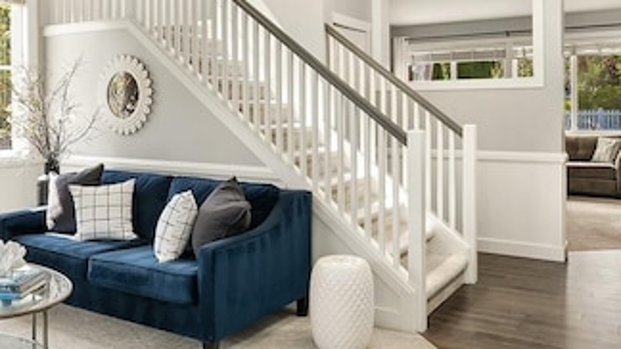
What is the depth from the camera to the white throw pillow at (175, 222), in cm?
343.8
